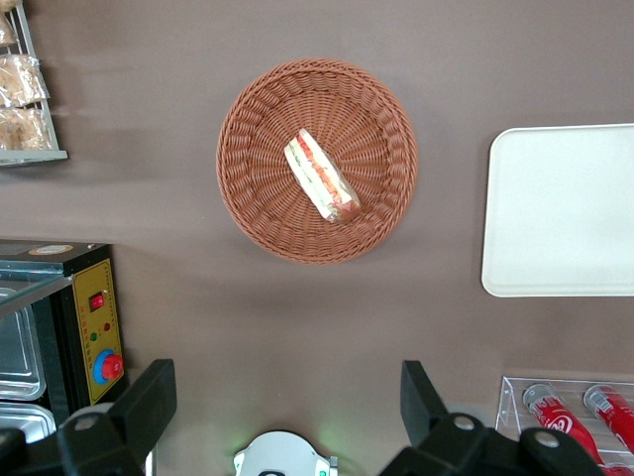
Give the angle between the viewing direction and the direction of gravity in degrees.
15°

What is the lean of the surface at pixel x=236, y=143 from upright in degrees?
31°

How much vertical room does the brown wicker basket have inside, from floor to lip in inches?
1.7 inches

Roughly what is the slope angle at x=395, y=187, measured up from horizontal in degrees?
62°

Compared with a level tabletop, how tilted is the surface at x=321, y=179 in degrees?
40°

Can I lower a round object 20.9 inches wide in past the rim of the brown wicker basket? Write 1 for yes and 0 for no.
0

